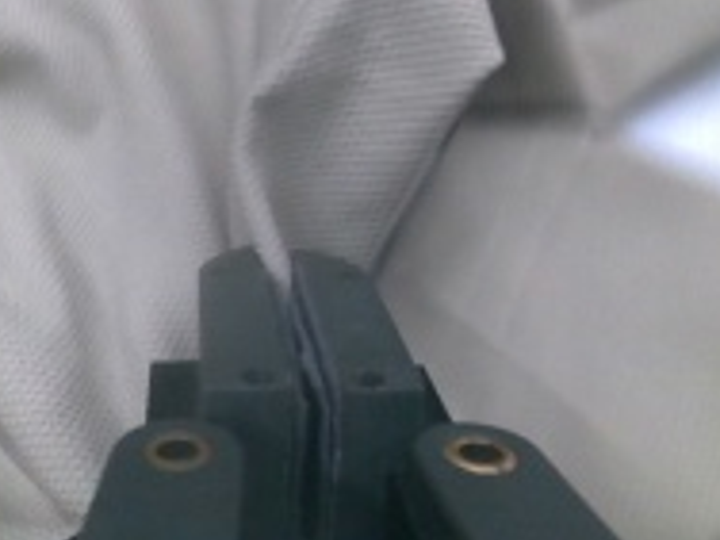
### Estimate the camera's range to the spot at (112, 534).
5.7 cm

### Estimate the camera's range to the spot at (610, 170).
11.9 cm

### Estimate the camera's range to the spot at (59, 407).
9.0 cm

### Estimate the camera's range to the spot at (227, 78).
12.3 cm

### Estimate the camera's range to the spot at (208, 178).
11.2 cm

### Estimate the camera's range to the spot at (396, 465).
7.6 cm

